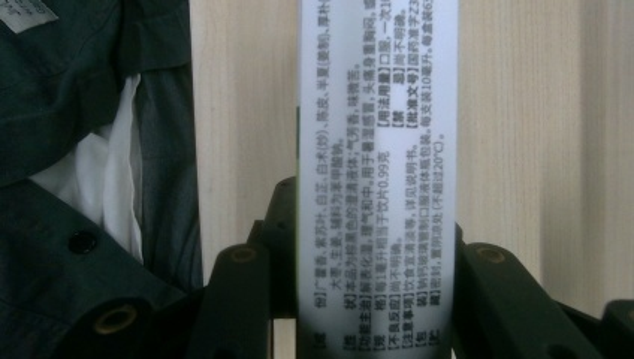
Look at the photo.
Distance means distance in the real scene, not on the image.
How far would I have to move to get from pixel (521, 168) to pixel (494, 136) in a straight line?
around 0.021m
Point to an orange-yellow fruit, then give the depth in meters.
I can't find the orange-yellow fruit in this picture.
